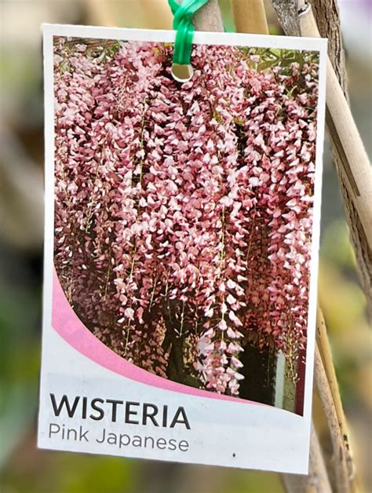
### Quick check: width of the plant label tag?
Around 7.6 centimeters.

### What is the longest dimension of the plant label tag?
Around 11.9 centimeters.

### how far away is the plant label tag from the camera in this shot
Around 23.0 centimeters.

